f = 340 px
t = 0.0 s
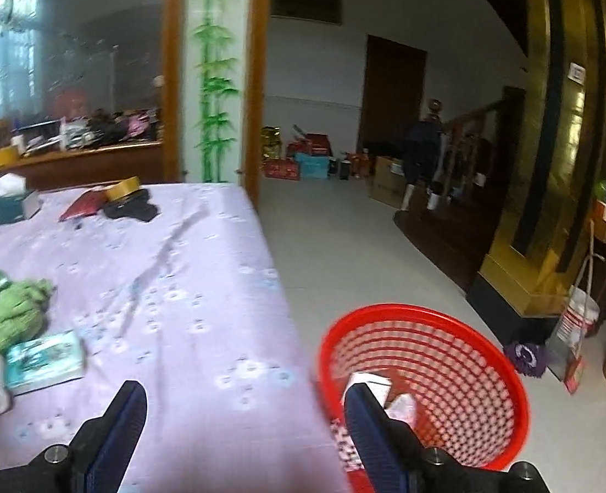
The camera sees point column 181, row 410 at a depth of 0.221 m.
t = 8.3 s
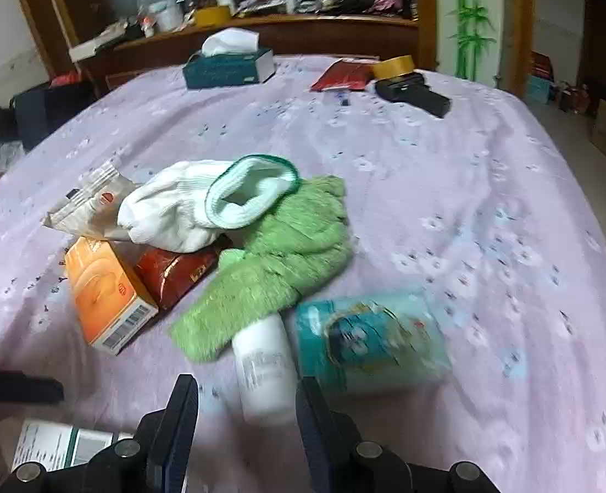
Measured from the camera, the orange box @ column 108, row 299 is 0.178 m away.
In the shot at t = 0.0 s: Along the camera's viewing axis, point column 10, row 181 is 0.516 m out.
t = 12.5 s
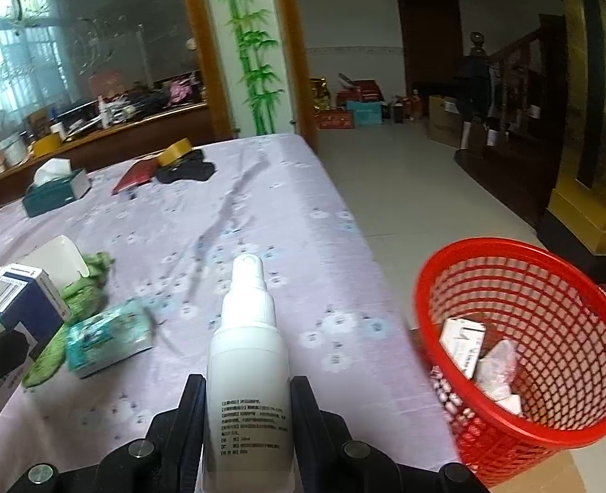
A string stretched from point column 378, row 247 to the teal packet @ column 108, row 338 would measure 1.585 m.
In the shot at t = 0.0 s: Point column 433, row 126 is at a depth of 2.650 m.
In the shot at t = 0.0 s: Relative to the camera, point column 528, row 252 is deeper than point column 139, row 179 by 0.594 m.
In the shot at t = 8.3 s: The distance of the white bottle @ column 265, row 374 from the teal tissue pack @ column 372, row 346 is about 0.056 m.
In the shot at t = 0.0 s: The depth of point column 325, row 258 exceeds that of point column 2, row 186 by 1.698 m.
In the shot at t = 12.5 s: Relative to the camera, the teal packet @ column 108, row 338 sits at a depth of 0.223 m.
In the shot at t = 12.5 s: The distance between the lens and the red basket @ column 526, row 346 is 0.288 m.
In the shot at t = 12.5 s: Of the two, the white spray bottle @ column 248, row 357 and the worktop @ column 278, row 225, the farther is the worktop.
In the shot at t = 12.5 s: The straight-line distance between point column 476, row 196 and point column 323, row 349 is 2.352 m.
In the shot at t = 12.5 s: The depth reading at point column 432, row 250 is 1.659 m.
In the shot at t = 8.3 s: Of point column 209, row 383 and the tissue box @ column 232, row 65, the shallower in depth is point column 209, row 383.
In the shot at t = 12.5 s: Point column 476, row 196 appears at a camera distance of 2.175 m.
